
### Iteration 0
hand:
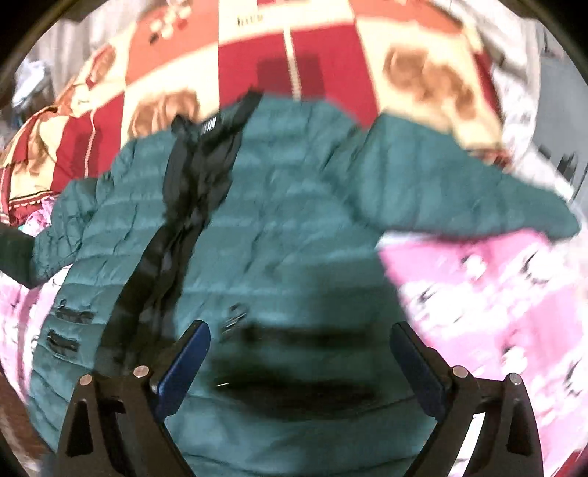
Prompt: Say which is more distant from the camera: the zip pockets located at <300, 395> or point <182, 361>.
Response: I think the zip pockets located at <300, 395>.

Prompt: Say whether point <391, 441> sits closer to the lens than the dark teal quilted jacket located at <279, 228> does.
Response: Yes

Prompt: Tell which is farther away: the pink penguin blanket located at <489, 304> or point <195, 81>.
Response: Probably point <195, 81>.

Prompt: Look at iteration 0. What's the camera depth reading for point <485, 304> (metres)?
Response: About 0.190 meters from the camera.

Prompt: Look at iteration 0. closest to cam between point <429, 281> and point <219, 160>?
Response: Closer: point <429, 281>


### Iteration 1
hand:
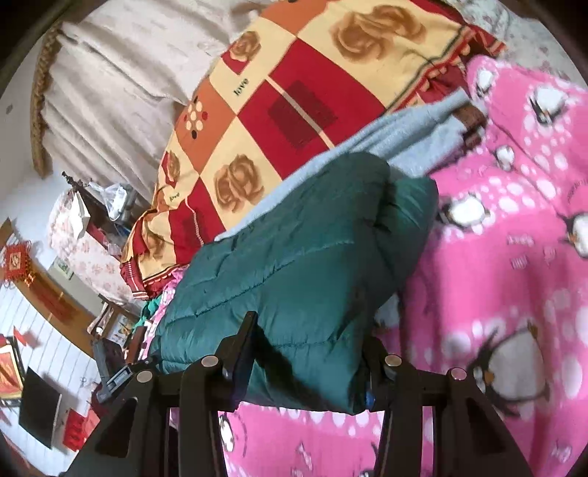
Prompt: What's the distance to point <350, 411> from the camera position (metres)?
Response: It's 0.077 meters away.

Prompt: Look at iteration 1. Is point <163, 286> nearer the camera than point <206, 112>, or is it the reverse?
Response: Going with point <206, 112>.

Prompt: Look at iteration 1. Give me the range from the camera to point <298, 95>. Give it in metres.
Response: Maybe 0.374 meters.

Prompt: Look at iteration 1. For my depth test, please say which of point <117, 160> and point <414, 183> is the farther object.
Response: Probably point <117, 160>.

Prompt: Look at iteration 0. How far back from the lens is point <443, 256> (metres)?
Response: Close to 0.243 meters.

